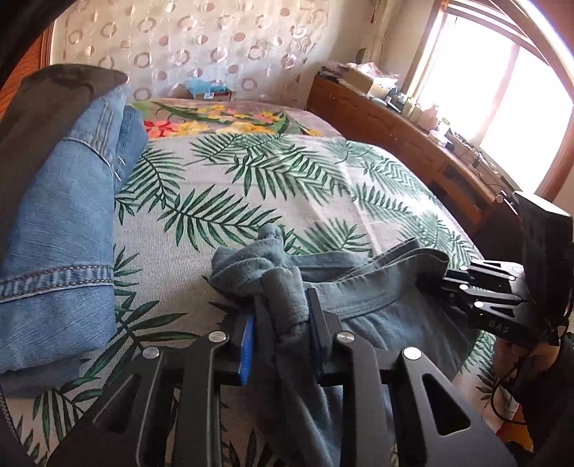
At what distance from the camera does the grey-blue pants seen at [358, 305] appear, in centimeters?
14.7
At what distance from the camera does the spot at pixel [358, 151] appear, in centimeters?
35.9
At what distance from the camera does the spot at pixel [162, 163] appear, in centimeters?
21.2
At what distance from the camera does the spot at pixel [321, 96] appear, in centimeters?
167.7
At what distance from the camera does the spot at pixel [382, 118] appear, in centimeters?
124.0
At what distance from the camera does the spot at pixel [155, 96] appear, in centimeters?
127.5
